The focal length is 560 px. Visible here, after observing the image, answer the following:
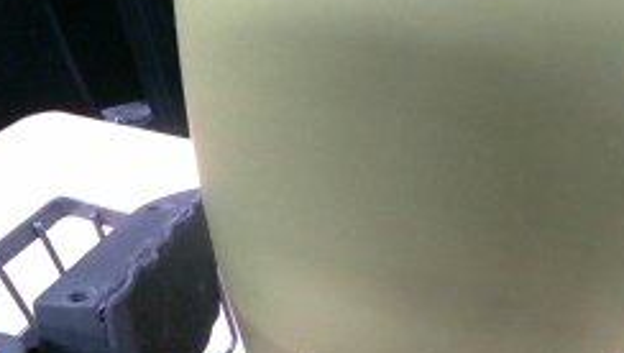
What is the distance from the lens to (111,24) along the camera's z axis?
134.0 cm

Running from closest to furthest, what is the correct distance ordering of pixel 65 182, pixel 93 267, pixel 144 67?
pixel 93 267 < pixel 65 182 < pixel 144 67

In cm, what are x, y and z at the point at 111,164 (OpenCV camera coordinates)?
(-15.0, -0.9, 44.6)

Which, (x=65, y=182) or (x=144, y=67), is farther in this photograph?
(x=144, y=67)

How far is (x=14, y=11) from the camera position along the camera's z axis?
3.758ft

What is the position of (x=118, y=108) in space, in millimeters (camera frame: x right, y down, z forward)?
(-479, -171, 1481)

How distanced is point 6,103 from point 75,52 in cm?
19.2

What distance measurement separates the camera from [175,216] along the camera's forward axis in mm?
89

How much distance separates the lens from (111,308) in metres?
0.069

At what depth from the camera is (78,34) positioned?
1.287 meters

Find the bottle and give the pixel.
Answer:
(459, 162)

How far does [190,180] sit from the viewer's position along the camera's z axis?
41.7cm

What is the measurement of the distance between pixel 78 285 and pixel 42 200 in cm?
37.9

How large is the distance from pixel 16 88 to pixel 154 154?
0.884 meters

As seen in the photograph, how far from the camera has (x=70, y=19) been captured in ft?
4.147

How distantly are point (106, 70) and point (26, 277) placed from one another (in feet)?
3.673

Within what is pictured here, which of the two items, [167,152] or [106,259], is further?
[167,152]

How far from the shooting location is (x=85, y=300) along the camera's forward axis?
0.229ft
